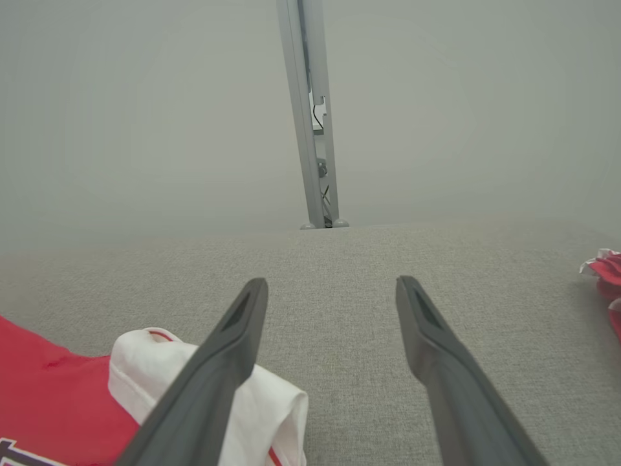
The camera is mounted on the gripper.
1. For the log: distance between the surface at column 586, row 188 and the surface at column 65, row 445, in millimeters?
approximately 902 millimetres
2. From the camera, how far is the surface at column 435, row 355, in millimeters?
approximately 75 millimetres
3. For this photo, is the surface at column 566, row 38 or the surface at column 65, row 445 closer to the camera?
the surface at column 65, row 445
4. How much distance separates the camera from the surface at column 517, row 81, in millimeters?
approximately 584 millimetres
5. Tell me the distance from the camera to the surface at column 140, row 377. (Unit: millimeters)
approximately 180 millimetres
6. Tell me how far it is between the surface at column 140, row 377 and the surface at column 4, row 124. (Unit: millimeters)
approximately 802 millimetres
